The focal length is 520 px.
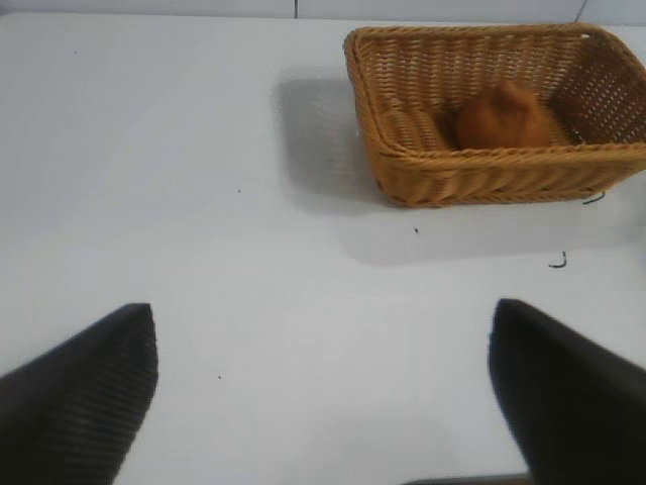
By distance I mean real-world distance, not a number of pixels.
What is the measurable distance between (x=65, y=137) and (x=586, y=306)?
1.615ft

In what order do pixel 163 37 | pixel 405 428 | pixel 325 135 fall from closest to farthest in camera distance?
pixel 405 428, pixel 325 135, pixel 163 37

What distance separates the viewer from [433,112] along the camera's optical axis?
1.810 ft

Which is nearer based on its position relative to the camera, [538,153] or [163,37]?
[538,153]

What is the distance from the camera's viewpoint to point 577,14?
703mm

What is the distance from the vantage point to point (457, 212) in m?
0.475

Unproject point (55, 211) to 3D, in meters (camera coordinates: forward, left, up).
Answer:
(0.447, 0.234, 0.015)

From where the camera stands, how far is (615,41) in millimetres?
510

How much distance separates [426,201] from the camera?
46.4 centimetres

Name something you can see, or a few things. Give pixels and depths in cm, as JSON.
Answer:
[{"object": "orange", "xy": [502, 118], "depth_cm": 47.1}, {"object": "basket", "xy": [474, 172], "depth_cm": 41.6}]

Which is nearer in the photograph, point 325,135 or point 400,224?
point 400,224

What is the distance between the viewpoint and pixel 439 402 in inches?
14.53

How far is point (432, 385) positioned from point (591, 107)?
13.30 inches

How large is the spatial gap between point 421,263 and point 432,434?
0.140 meters

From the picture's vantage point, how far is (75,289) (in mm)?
403

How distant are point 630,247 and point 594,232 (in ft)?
0.108

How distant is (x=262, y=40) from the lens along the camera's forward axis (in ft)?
2.084

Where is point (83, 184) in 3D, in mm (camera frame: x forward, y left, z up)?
(469, 220, 40)
